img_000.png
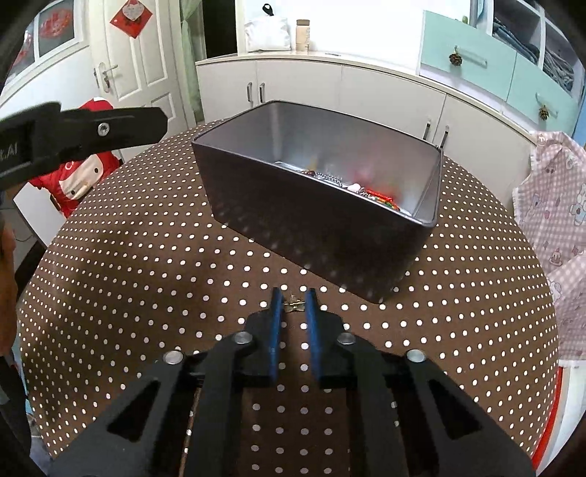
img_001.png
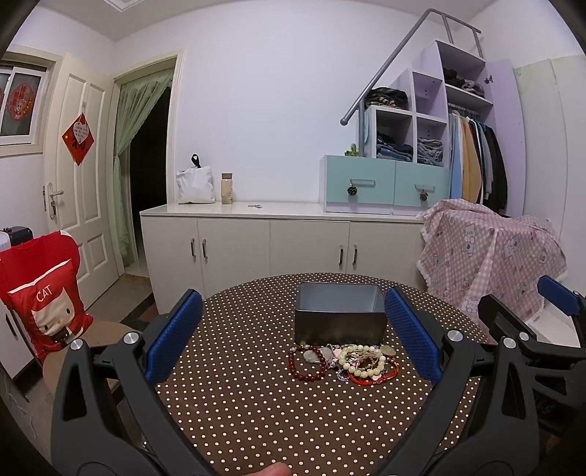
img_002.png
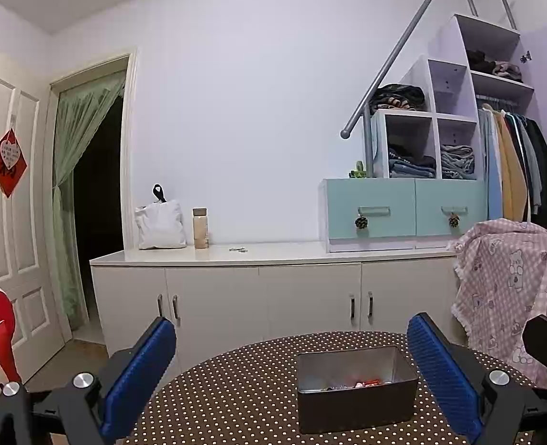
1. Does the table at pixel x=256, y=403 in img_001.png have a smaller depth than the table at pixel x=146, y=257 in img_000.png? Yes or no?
No.
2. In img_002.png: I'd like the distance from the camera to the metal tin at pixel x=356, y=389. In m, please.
0.281
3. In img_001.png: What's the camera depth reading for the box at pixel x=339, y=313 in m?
0.292
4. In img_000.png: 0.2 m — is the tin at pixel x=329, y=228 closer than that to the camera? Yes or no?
Yes.
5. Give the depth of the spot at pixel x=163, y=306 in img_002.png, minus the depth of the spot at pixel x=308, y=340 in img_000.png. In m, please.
0.976
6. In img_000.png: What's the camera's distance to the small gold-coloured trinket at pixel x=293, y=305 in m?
0.124
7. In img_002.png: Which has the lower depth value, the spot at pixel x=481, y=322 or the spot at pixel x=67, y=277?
spot at pixel x=481, y=322
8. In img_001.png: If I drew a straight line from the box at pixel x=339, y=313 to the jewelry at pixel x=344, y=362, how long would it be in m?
0.069
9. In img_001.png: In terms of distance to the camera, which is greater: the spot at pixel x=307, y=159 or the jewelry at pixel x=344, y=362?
spot at pixel x=307, y=159
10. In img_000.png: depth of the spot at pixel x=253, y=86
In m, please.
0.810
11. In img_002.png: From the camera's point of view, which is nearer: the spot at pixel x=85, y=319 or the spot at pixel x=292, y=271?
spot at pixel x=292, y=271
